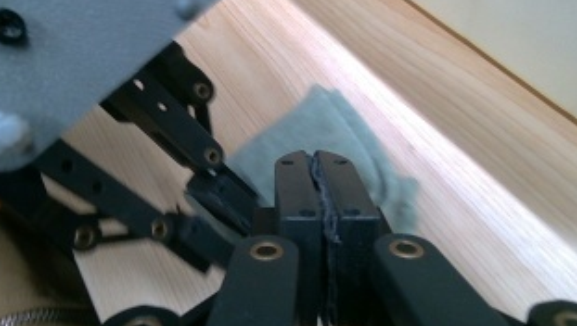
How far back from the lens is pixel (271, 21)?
232 mm

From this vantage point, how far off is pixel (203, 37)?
236 mm

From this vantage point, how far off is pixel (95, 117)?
225 mm

